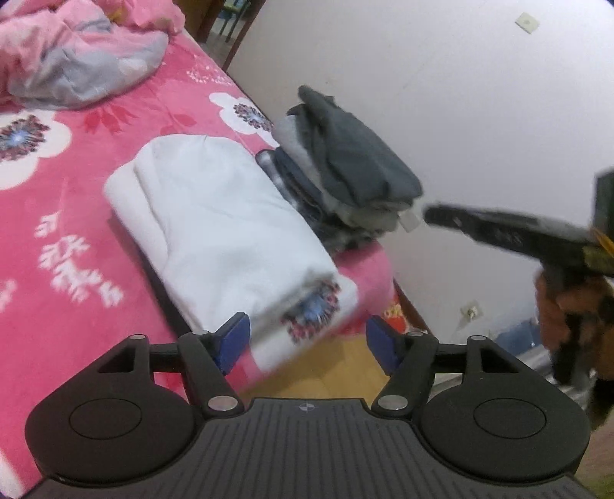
Q1. depth of the surface at (514, 285)
[inches] Roughly is fine.
A1. 39 inches

Q2. depth of the surface at (294, 144)
[inches] Roughly is fine.
A2. 17 inches

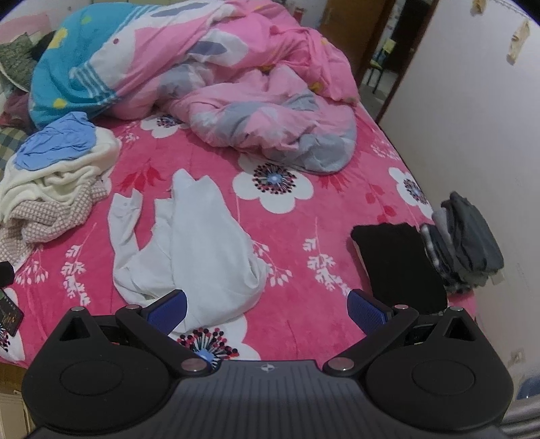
Q3. depth of the surface at (418, 164)
[inches] Roughly is fine.
A3. 61 inches

Q4. depth of the surface at (328, 107)
[inches] Roughly is fine.
A4. 38 inches

